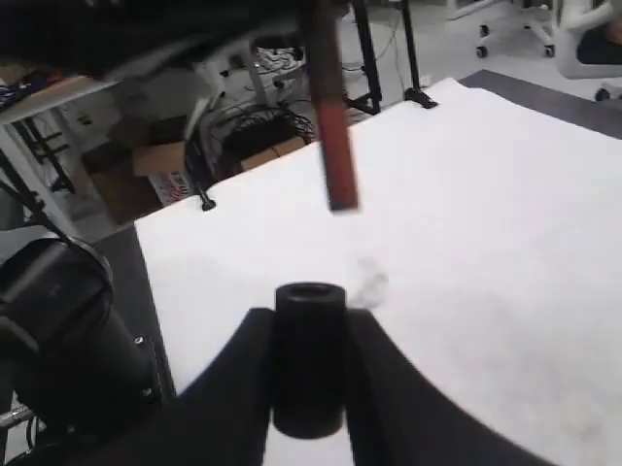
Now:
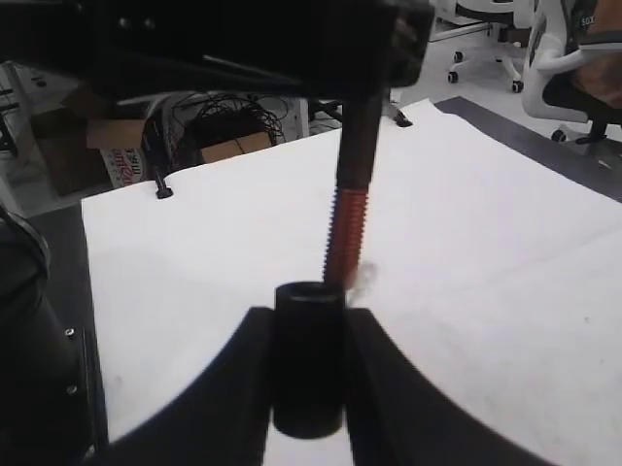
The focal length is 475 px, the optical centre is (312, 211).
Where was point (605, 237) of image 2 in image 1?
out of view
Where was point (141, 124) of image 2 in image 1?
[182, 146]
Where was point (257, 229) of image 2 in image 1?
[296, 227]
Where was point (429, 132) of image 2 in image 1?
[456, 109]
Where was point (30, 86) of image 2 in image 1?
[77, 126]
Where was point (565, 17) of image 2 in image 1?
out of view
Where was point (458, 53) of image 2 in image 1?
[483, 27]
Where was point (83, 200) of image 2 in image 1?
[136, 221]
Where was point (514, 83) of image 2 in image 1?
[547, 48]
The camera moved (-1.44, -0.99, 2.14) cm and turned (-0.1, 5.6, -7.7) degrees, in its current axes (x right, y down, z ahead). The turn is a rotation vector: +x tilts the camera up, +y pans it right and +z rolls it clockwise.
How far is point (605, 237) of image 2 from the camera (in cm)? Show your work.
In image 1: out of view, so can't triangulate
Depth by eye: about 54.1 cm
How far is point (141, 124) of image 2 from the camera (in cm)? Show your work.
In image 1: (182, 146)
Lens distortion: small
With the camera's turn undone = (182, 146) rotated by (0.1, -5.6, 7.7) degrees = (141, 123)
Parallax in y = 123 - 124 = -1 px, too small to triangulate
Depth by eye: about 189.7 cm
